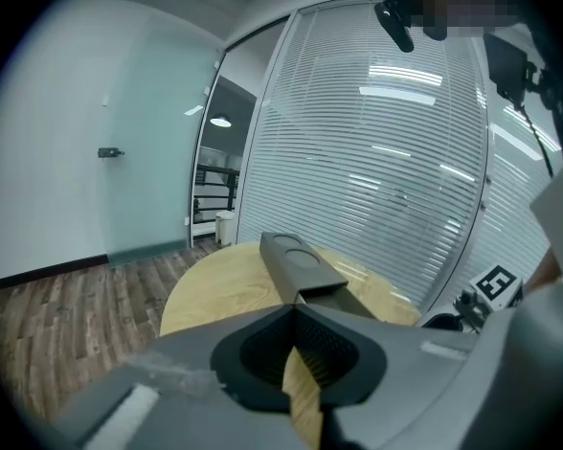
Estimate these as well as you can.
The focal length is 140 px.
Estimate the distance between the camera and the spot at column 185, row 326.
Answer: 158 mm
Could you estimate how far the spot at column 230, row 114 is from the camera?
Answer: 1707 mm
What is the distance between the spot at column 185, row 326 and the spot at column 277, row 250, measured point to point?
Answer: 224 mm
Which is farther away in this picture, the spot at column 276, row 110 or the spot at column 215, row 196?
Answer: The spot at column 215, row 196
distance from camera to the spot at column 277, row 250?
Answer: 322 mm
